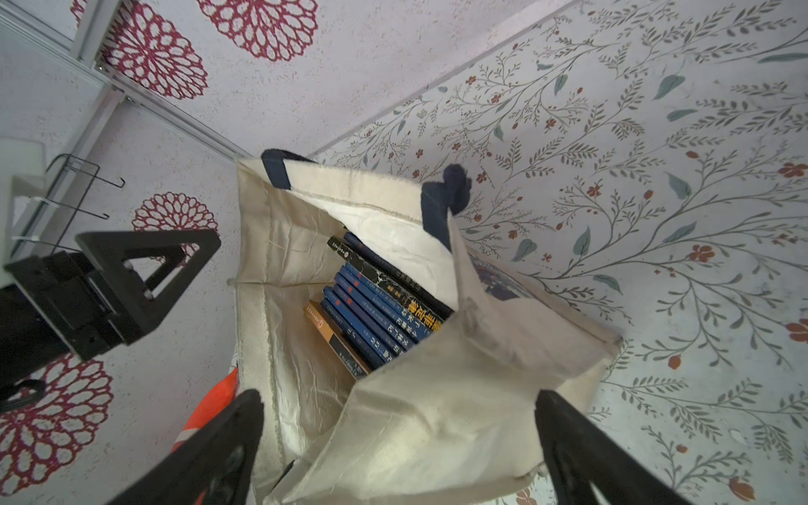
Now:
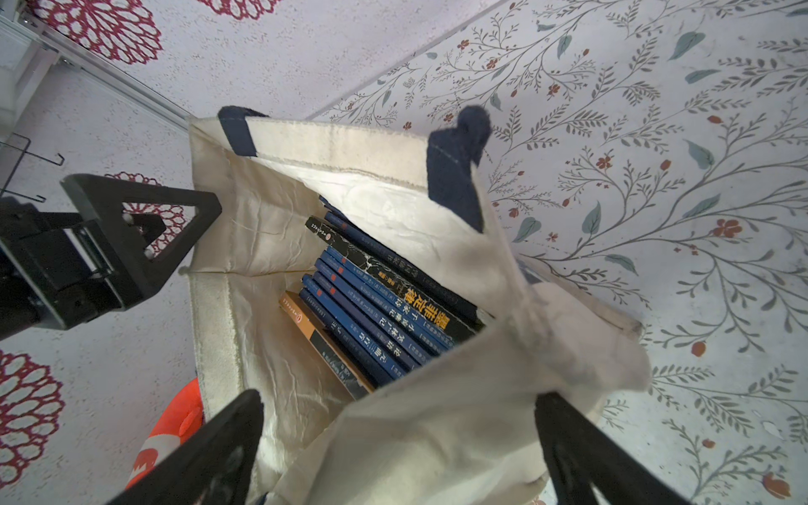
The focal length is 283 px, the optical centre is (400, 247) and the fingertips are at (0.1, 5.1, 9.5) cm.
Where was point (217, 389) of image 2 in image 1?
[253, 380]
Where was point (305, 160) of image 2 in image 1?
[330, 195]
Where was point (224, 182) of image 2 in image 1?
[262, 208]
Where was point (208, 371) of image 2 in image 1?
[246, 364]
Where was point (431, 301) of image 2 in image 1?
[429, 311]
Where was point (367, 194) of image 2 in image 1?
[377, 224]
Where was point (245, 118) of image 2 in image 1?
[283, 160]
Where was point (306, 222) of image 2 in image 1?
[327, 241]
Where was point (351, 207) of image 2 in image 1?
[365, 234]
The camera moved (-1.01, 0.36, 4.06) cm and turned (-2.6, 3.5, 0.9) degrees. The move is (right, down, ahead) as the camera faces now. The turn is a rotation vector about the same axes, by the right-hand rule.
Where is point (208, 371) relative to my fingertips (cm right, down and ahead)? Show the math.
In image 1: (246, 364)
Lens distortion: small
Corrected for the turn = (246, 364) rotated by (2.6, -3.5, -0.9) degrees = (228, 356)
Shift in x = 228 − 208 = 20 px
Pixels from centre = 228 − 400 = -172 px
Depth = (focal length × move right − pixels from centre × move ahead) / shift = (283 × (-1.01) − (-172) × 4.06) / 20 = (-285.83 − (-698.32)) / 20 = 412.49 / 20 = 20.6 cm
Right of the camera ≈ -14.0 cm
Down from the camera ≈ 8.4 cm
Offset = (right, down, depth) − fingertips = (-14.0, 8.4, 20.6) − (0.1, 5.1, 9.5) = (-14.1, 3.3, 11.1) cm
Between the fingers? no
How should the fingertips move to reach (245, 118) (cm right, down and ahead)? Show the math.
In image 1: (283, 160)
Lens distortion: small
Corrected for the turn = (283, 160) rotated by (2.6, -3.5, -0.9) degrees = (259, 145)
Shift in y = 145 − 118 = 27 px
Pixels from centre = 145 − 247 = -102 px
Depth = (focal length × move down − pixels from centre × move ahead) / shift = (283 × 0.36 − (-102) × 4.06) / 27 = (101.88 − (-414.12)) / 27 = 516 / 27 = 19.1 cm
Right of the camera ≈ -10.5 cm
Down from the camera ≈ -8.1 cm
Offset = (right, down, depth) − fingertips = (-10.5, -8.1, 19.1) − (0.1, 5.1, 9.5) = (-10.6, -13.2, 9.6) cm
Between the fingers? no
